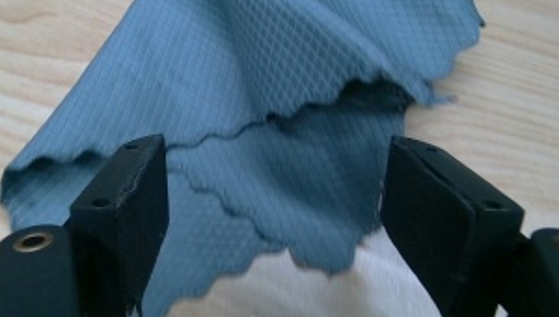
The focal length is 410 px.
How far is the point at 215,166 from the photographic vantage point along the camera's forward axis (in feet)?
0.450

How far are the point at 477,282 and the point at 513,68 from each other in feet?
0.425

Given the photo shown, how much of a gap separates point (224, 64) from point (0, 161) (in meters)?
0.087

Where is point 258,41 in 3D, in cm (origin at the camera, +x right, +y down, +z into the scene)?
(-0.8, -3.9, 13.6)

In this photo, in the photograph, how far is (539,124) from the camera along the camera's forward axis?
6.14 inches

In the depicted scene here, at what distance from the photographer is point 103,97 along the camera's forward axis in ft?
0.454

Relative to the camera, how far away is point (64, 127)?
0.411 feet

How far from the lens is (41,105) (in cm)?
14.5

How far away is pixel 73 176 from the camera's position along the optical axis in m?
0.123

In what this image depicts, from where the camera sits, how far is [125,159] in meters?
0.083

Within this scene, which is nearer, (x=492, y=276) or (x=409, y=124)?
(x=492, y=276)

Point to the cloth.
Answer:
(250, 88)

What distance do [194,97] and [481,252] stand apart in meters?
0.108

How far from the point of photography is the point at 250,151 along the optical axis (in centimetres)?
14.1

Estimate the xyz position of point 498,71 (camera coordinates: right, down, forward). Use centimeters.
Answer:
(8.7, -3.5, 16.9)

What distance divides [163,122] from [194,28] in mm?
44

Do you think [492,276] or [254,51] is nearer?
[492,276]
